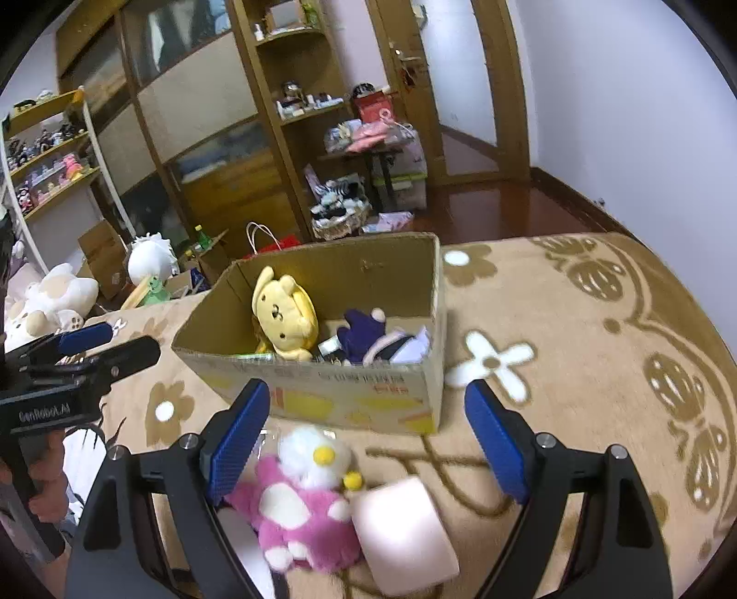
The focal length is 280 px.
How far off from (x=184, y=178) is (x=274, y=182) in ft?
1.86

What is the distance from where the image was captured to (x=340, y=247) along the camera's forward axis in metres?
0.28

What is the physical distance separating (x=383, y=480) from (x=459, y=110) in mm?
2024

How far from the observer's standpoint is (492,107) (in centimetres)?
141.1

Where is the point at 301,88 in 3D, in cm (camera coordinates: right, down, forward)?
(-33.6, -111.4, 111.1)

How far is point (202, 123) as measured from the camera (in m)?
0.99

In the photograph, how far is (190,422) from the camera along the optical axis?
11.41 inches

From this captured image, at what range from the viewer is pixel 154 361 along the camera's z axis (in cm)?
13.5

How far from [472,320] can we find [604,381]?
0.16 m

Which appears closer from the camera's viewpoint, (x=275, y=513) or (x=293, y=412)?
(x=275, y=513)

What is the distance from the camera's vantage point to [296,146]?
1.21 metres

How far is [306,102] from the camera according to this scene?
113.7 cm

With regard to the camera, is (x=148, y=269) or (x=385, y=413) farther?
(x=148, y=269)

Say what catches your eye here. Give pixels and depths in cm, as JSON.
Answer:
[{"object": "cardboard box", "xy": [369, 391], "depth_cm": 18.4}, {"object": "pink plush", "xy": [300, 502], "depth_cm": 16.5}, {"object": "blanket", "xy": [575, 331], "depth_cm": 24.4}, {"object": "yellow plush", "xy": [283, 317], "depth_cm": 29.4}]

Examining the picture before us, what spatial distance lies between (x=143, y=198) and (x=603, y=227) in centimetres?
267.9

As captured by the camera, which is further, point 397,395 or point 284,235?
point 284,235

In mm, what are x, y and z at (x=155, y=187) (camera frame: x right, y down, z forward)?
(-1271, -708, 1239)

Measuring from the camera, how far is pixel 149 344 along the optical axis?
0.13m
